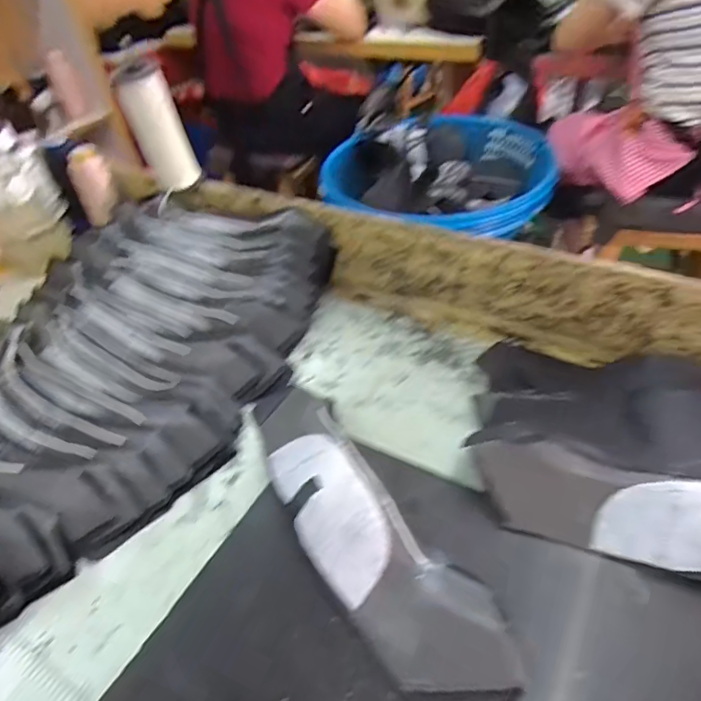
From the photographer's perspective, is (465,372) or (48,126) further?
(48,126)

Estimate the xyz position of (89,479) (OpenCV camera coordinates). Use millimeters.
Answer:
(-226, 111, 443)

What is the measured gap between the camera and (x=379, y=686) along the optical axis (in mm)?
308

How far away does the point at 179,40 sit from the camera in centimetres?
187.8

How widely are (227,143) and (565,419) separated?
1477mm

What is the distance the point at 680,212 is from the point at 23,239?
1.175m

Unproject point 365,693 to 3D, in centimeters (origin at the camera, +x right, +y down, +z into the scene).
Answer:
(0.9, 20.6, 30.6)

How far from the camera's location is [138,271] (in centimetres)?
54.8

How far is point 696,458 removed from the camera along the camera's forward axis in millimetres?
371

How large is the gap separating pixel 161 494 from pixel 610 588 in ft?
1.186

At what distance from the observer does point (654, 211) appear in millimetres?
1070

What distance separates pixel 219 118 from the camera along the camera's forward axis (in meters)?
1.575

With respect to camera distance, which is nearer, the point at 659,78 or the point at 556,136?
the point at 659,78

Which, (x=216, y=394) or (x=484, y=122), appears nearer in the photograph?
(x=216, y=394)

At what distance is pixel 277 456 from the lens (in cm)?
44.4

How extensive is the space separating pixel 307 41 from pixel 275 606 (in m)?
1.494

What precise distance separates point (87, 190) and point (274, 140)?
3.108 feet

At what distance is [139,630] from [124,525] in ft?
0.292

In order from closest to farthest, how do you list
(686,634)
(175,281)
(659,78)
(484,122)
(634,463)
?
(686,634), (634,463), (175,281), (659,78), (484,122)

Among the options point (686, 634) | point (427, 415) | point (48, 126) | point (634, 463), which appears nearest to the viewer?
point (686, 634)

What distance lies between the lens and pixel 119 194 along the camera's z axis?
0.739m

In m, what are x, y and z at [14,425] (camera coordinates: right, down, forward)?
(-0.290, 0.064, 0.442)

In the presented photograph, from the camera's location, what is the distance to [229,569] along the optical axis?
1.186 ft
